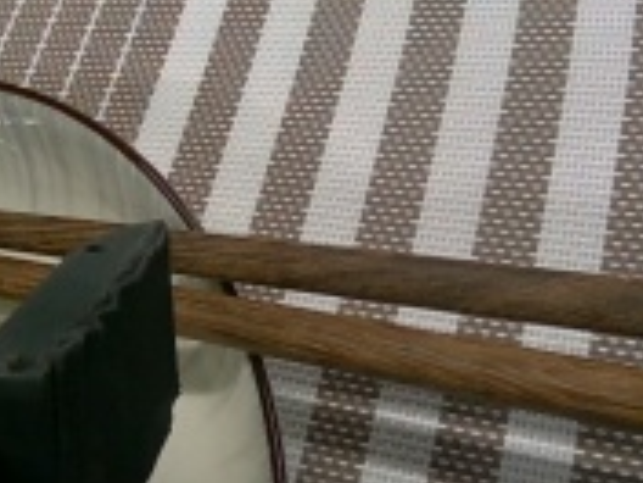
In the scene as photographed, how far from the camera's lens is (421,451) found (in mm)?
133

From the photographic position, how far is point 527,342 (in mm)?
134

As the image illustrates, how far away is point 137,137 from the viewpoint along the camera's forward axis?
7.01 inches

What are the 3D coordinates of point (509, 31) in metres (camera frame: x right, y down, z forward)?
(0.038, -0.042, 0.158)

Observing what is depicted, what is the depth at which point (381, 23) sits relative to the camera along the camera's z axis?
0.17 metres

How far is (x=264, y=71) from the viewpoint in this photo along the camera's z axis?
174 mm

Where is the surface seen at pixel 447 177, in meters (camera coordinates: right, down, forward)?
(0.024, -0.012, 0.151)

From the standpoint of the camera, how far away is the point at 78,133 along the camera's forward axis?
5.55 inches

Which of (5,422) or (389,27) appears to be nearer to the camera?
(5,422)

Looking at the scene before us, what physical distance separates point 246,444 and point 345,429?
0.03 metres

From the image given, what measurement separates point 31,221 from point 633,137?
10.6cm

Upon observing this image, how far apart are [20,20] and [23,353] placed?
0.522ft

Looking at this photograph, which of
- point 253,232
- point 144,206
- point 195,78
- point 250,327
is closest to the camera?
point 250,327

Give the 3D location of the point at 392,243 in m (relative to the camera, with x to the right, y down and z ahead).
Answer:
(0.014, 0.000, 0.149)

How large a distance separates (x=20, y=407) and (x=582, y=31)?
0.13 m

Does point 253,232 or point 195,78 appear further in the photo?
point 195,78

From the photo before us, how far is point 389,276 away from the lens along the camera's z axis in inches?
3.80

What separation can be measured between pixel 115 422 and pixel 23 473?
1.1 centimetres

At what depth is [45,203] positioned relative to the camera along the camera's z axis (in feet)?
0.53

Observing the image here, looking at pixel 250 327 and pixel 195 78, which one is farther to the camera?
pixel 195 78

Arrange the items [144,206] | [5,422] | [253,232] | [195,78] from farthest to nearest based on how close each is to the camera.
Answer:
1. [195,78]
2. [253,232]
3. [144,206]
4. [5,422]

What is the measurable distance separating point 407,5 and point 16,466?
0.425 ft

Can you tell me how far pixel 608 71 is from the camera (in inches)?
5.82
